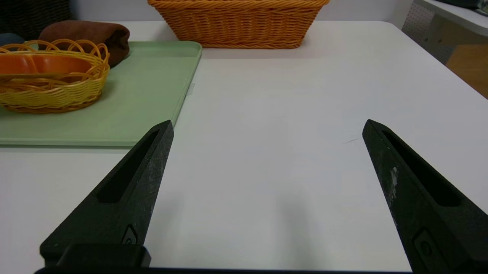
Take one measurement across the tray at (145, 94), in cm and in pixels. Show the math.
Actual size ≈ 24.6 cm
Edge pixels: (25, 147), (198, 61)
Size in the image = √((198 - 25)² + (147 - 61)²) = 193 px
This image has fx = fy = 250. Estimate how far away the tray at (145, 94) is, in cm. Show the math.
Depth = focal length × actual size / size in the image = 250 × 24.6 / 193 = 31.9 cm
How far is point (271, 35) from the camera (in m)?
0.421
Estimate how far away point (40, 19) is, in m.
0.451
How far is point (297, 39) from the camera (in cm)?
42.6
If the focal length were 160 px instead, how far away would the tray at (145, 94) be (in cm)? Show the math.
Depth = focal length × actual size / size in the image = 160 × 24.6 / 193 = 20.4 cm
